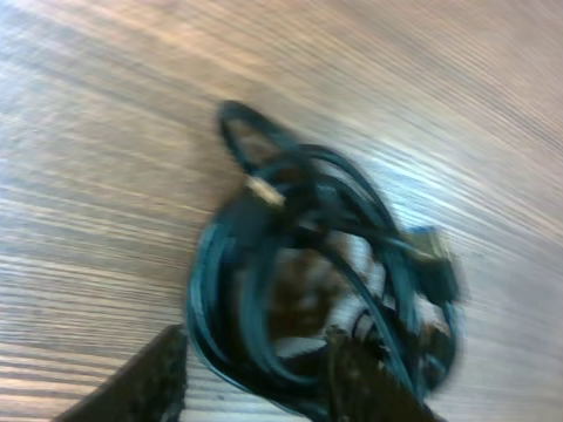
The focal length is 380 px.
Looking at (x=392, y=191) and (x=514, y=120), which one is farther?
(x=514, y=120)

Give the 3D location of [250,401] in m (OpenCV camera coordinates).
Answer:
(-0.017, 0.102, 0.201)

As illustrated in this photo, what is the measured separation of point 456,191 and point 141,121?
171mm

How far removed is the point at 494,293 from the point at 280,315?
6.36 inches

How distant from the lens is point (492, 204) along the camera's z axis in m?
0.23

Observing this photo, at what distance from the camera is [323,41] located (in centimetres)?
15.9

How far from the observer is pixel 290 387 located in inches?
6.45

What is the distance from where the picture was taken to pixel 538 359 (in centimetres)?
31.4

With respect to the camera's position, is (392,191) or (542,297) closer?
(392,191)

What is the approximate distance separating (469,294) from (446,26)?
0.536 ft

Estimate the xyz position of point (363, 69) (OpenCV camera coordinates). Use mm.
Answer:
(36, -63, 171)

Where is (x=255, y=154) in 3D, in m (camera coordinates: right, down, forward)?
(-0.011, -0.024, 0.161)

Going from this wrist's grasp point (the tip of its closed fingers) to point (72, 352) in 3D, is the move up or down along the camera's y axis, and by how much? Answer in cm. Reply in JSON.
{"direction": "down", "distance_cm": 2.5}

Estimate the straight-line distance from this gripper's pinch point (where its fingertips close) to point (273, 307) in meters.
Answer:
0.09

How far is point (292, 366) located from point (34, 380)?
10.7 cm

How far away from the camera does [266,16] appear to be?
0.15m

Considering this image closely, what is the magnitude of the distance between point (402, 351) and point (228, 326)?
0.263 ft

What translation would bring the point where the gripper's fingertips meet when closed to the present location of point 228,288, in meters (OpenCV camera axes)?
(-0.016, -0.002, 0.059)

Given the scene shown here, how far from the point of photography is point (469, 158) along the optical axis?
21.5 centimetres

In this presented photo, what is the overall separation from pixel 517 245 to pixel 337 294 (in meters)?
0.14

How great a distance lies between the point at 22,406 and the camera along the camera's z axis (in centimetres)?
15.0

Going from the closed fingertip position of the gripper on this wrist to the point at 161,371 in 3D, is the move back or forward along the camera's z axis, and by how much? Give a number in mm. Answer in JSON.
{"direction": "back", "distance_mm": 24}

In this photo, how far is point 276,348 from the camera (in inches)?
7.55

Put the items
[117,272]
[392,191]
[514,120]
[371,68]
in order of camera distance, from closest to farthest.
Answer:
[117,272], [371,68], [392,191], [514,120]

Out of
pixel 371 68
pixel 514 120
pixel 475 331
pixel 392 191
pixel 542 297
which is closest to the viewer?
pixel 371 68

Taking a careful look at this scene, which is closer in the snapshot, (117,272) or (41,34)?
(41,34)

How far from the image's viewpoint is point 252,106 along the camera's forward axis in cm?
15.4
